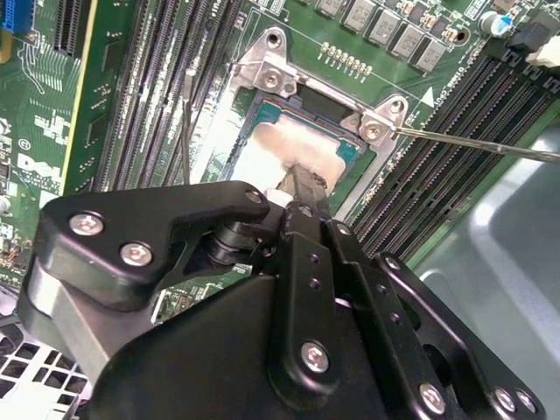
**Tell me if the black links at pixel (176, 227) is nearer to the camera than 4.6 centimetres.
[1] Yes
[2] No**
2

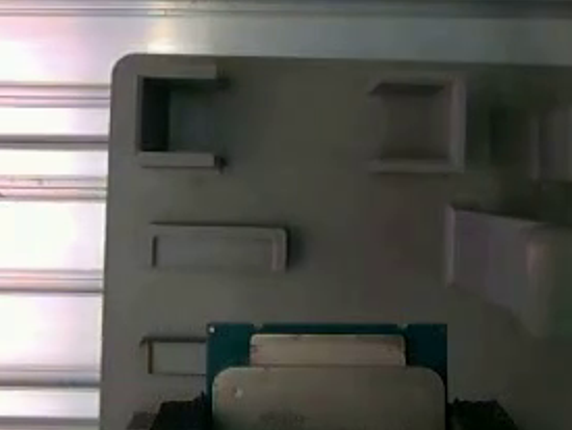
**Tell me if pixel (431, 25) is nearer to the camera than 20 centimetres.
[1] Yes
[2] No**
2

